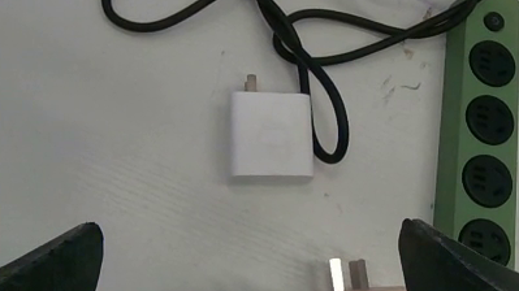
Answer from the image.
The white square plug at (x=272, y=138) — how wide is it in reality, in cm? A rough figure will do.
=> Somewhere near 5cm.
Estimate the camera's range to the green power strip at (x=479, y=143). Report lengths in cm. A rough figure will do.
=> It's 35cm away.
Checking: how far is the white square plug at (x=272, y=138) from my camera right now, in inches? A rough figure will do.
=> Roughly 13in from the viewpoint.
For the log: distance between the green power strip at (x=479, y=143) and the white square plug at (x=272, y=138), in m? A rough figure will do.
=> Straight line: 0.14m.
